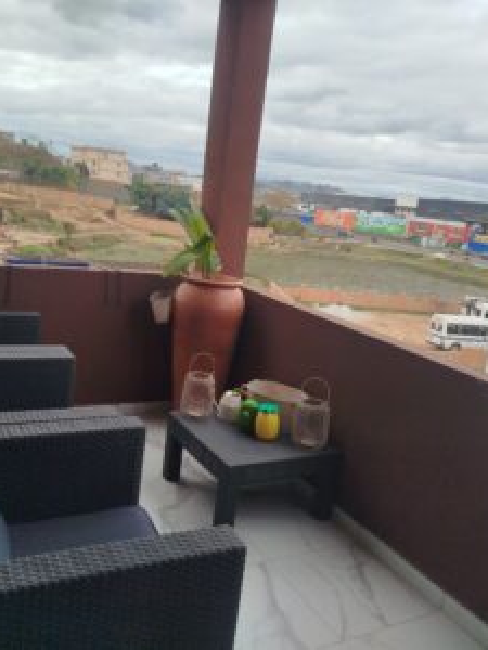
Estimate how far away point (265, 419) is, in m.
2.60
